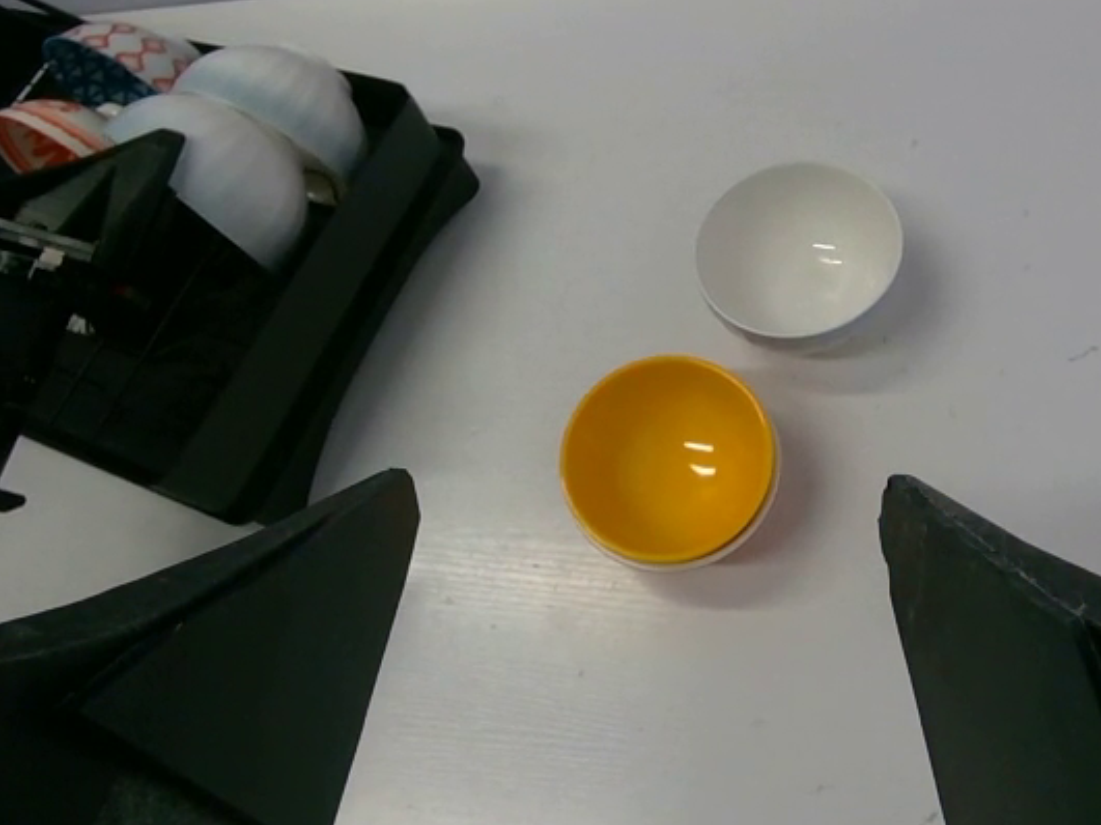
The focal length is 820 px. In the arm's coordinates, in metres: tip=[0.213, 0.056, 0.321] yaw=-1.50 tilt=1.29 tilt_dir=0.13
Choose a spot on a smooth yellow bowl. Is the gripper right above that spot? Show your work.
Smooth yellow bowl: pixel (666, 461)
Spot straight below the gripper: (779, 654)
Error right in the picture ≈ -0.057 m
Error up in the picture ≈ 0.102 m
Picture right, in the arm's axes = (cos(yaw), sin(yaw)) = (cos(-1.50), sin(-1.50)) = (0.071, -0.997)
Picture up, in the arm's axes = (-sin(yaw), cos(yaw)) = (0.997, 0.071)
Move = error right · picture right + error up · picture up = -0.057 · (0.071, -0.997) + 0.102 · (0.997, 0.071) = (0.098, 0.064) m
Target = tip + move = (0.213, 0.056) + (0.098, 0.064) = (0.311, 0.120) m
Distance to move = √(0.098² + 0.064²) = 0.117 m
Lined up (within 0.02 m)? 0.117 ≥ 0.02, so no
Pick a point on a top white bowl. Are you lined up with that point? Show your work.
Top white bowl: pixel (801, 249)
Spot straight below the gripper: (779, 654)
Error right in the picture ≈ 0.026 m
Error up in the picture ≈ 0.247 m
Picture right, in the arm's axes = (cos(yaw), sin(yaw)) = (cos(-1.50), sin(-1.50)) = (0.071, -0.997)
Picture up, in the arm's axes = (-sin(yaw), cos(yaw)) = (0.997, 0.071)
Move = error right · picture right + error up · picture up = 0.026 · (0.071, -0.997) + 0.247 · (0.997, 0.071) = (0.248, -0.008) m
Target = tip + move = (0.213, 0.056) + (0.248, -0.008) = (0.461, 0.048) m
Distance to move = √(0.248² + (-0.008)²) = 0.248 m
Lined up (within 0.02 m)? 0.248 ≥ 0.02, so no
